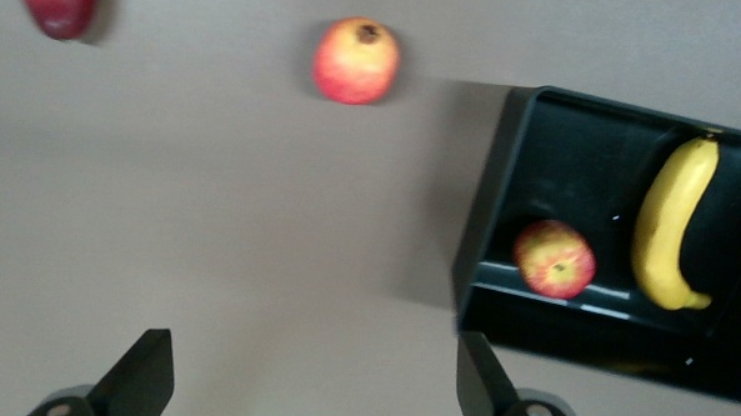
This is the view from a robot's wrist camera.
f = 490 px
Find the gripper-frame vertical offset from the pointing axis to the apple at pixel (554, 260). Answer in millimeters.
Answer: Down by 46 millimeters
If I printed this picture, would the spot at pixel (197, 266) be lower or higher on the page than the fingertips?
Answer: Higher
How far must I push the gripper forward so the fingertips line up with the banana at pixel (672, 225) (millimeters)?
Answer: 305 millimeters
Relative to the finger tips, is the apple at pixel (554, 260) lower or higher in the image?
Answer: Higher
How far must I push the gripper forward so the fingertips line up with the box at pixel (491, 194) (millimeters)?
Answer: 278 millimeters
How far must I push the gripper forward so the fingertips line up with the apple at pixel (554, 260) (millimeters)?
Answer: 292 millimeters
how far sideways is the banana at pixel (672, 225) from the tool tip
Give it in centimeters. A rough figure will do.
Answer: Right by 33 centimeters
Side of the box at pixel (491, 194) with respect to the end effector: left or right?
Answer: Right
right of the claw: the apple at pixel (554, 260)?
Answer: Yes
